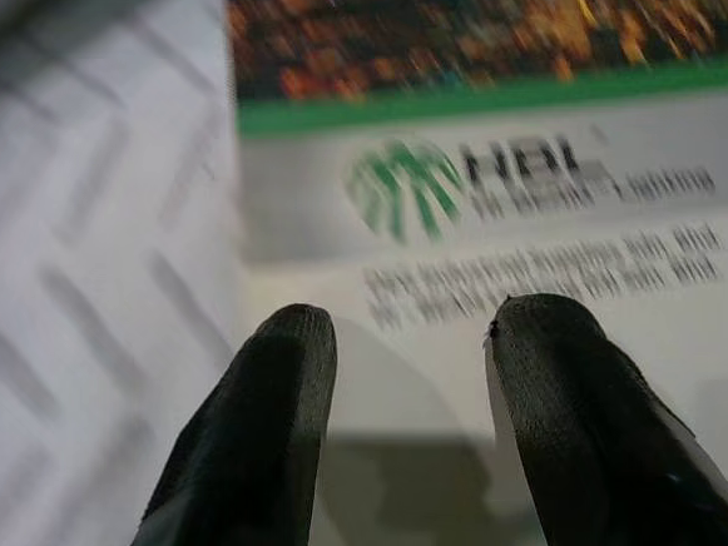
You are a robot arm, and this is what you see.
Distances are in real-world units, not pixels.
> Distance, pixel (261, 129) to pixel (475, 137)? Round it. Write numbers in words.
Five centimetres.
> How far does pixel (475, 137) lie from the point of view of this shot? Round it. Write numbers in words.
Twelve centimetres.
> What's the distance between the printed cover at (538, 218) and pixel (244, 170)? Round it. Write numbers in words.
Seven centimetres.
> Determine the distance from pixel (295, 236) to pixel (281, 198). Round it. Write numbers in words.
One centimetre.
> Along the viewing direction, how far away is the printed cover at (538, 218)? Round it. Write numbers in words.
Eleven centimetres.
